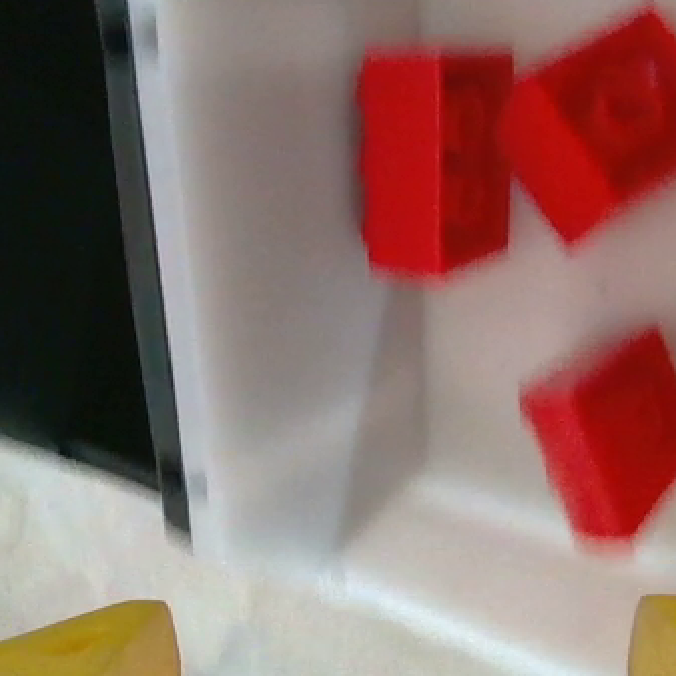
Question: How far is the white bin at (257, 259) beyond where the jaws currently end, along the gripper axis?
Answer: About 9.1 centimetres along the axis.

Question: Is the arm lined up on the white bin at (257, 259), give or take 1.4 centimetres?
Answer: No

